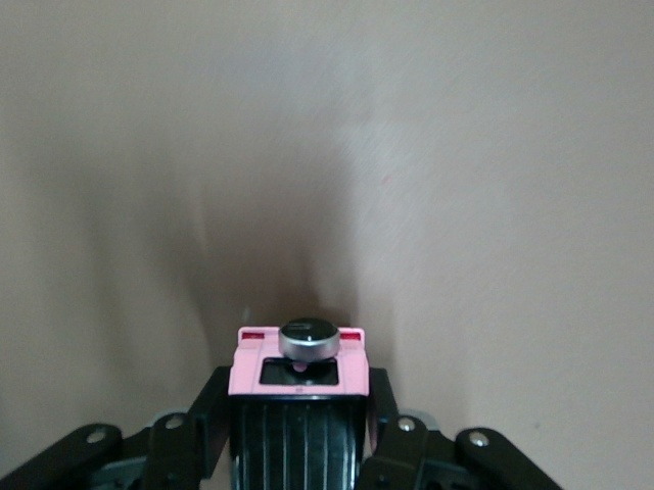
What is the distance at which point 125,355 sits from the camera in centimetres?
16.6

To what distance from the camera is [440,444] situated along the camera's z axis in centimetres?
11.2

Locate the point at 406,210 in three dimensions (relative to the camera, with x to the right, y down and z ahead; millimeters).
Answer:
(32, -15, 165)

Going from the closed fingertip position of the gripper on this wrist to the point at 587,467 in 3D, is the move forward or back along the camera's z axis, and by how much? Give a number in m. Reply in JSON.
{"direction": "forward", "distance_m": 0.027}

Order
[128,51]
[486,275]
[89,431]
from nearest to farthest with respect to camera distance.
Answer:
[89,431] → [128,51] → [486,275]

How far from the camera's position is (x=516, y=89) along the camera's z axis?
16.1 centimetres

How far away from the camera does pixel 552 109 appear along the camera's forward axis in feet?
0.536

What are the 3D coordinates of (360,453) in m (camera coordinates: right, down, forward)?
(0.010, 0.067, 0.126)

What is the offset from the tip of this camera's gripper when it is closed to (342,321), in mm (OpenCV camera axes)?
(17, -28, 7)

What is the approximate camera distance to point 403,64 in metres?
0.156

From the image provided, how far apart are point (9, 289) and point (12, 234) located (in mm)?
23

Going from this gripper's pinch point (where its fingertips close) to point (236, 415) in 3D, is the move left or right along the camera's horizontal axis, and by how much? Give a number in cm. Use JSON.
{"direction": "left", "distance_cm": 1.8}

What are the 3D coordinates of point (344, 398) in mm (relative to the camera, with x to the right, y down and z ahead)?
(5, 47, 122)

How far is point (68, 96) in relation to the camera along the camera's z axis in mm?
149

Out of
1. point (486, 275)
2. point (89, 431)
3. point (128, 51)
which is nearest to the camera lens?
point (89, 431)

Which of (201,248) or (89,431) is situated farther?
(201,248)

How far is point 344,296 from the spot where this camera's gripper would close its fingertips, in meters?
0.042

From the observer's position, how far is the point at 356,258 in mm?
167

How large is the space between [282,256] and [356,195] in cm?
4.0

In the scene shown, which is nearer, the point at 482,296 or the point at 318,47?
the point at 318,47

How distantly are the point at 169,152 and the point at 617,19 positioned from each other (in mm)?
189

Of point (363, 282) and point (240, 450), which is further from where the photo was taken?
point (363, 282)

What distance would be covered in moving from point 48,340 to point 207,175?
9.6cm

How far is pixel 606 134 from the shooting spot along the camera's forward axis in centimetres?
16.7

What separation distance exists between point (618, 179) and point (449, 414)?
0.129 metres

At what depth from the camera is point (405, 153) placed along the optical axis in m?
0.162

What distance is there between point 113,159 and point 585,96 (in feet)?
0.635
